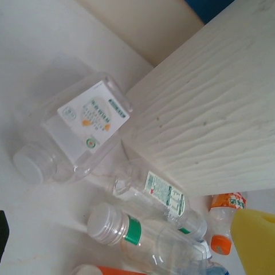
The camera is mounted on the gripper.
The left-right offset of the orange-capped bottle at (223, 221) with respect to the end effector is 0.185 meters right.
In image space, the end effector points at the orange-capped bottle at (223, 221) after moving down.
In the pointing direction, the distance still to close between the jaws and the orange-capped bottle at (223, 221) is 0.218 meters.
